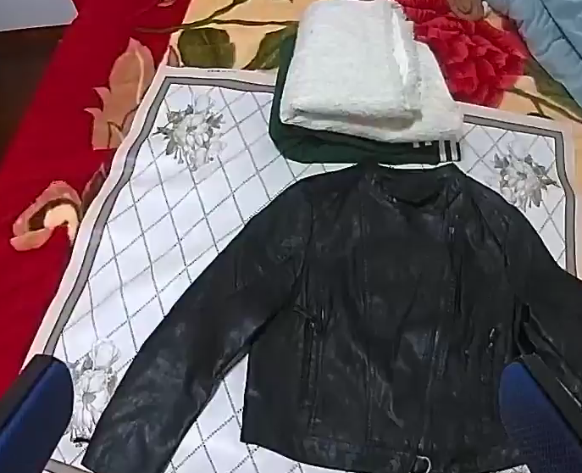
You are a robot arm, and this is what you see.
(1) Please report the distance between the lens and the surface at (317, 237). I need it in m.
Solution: Around 0.846 m.
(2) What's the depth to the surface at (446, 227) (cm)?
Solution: Maybe 85.2 cm.
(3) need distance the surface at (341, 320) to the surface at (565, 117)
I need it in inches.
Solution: Somewhere around 26.4 in.
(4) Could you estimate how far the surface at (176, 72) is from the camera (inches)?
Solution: 41.6 in, roughly.
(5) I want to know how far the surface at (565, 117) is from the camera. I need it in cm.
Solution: Looks like 99.3 cm.
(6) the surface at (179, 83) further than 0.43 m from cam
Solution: Yes
